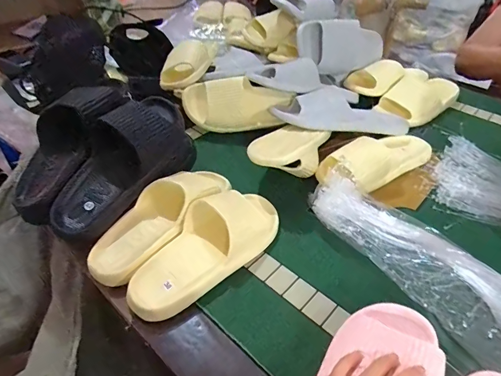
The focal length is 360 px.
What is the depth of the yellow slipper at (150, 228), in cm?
52.8
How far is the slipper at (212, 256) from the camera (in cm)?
48.8
